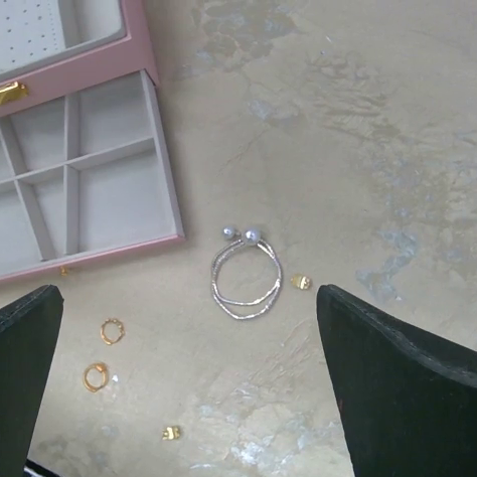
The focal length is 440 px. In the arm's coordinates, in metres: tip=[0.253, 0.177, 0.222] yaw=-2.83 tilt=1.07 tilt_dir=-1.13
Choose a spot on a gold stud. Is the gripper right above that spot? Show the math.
Gold stud: at (301, 282)
Where the gripper would land: (250, 308)
Offset right in the image ≈ 0.041 m
Offset up in the image ≈ 0.019 m
Image right, in the arm's axes = (cos(yaw), sin(yaw)) = (cos(-2.83), sin(-2.83)) = (-0.952, -0.307)
Image up, in the arm's axes = (-sin(yaw), cos(yaw)) = (0.307, -0.952)
Move = offset right * image right + offset up * image up = 0.041 * (-0.952, -0.307) + 0.019 * (0.307, -0.952) = (-0.033, -0.031) m
Target = tip + move = (0.253, 0.177) + (-0.033, -0.031) = (0.220, 0.146) m
Length of the move = sqrt((-0.033)^2 + (-0.031)^2) = 0.045 m
Lined up (within 0.02 m)? 0.045 >= 0.02, so no
